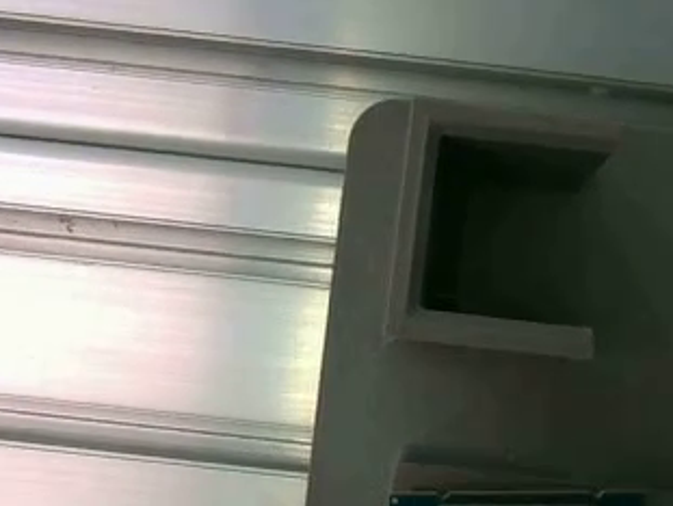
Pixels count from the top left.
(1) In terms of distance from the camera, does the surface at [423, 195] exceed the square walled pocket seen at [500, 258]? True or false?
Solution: False
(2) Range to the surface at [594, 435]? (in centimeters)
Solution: 16.4 centimeters
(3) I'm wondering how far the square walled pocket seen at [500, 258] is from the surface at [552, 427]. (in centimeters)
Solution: 3.5 centimeters
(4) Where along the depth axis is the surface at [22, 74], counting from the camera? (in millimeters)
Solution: 191 millimeters
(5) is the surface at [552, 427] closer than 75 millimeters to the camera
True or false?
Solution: False
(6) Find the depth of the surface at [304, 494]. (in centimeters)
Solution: 17.6 centimeters
